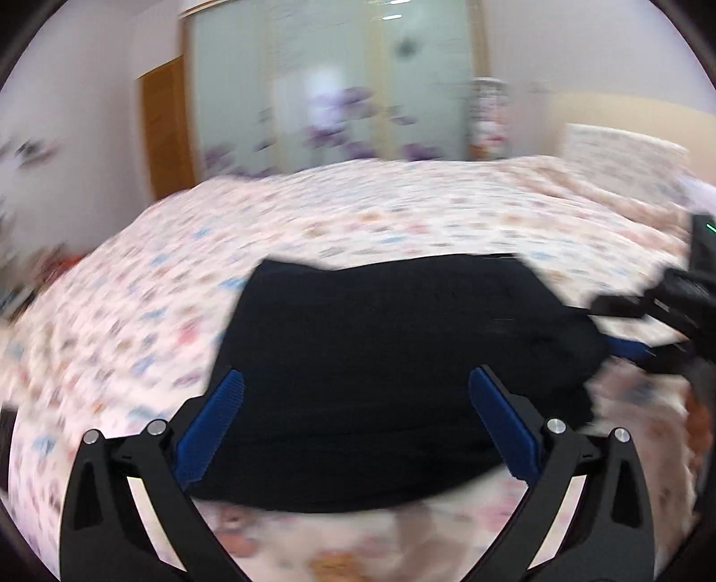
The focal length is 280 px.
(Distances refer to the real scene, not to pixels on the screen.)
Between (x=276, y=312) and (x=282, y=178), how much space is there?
3.284 feet

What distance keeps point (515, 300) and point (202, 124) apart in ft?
8.365

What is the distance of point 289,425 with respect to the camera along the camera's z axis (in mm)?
170

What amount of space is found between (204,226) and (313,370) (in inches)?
23.08

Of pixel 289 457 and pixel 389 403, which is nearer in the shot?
pixel 289 457

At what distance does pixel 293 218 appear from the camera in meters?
0.610

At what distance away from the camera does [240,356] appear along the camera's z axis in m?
0.225

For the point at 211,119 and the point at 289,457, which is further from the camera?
the point at 211,119

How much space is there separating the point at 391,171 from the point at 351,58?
4.593 feet

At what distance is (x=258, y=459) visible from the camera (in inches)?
5.95

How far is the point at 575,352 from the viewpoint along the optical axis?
0.198 meters

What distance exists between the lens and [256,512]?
12.1cm

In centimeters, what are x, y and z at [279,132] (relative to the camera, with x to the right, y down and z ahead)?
(-62.7, -127.7, 185.7)

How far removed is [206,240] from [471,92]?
230.1 cm

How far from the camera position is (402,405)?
0.594 ft

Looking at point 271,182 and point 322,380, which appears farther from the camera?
point 271,182

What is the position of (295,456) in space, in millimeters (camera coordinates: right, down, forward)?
(-41, 107, 154)

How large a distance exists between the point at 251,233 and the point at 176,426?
537 millimetres

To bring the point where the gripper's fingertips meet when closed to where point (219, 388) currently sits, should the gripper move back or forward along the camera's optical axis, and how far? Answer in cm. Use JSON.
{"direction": "back", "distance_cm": 4.0}

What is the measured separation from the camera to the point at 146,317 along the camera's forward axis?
31.8 centimetres

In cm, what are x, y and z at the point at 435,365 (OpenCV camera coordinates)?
(6.2, 5.8, 21.0)

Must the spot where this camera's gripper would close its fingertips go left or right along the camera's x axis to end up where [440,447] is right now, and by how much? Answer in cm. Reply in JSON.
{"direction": "right", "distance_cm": 5.4}

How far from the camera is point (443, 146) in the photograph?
1.951 meters

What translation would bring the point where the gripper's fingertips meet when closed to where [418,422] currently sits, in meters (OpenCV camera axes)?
(0.042, 0.054, 0.040)

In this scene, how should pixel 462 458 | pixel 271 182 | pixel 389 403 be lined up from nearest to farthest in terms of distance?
1. pixel 462 458
2. pixel 389 403
3. pixel 271 182

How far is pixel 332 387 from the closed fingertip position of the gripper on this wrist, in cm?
7.9

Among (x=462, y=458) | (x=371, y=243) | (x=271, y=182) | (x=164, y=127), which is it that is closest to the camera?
(x=462, y=458)
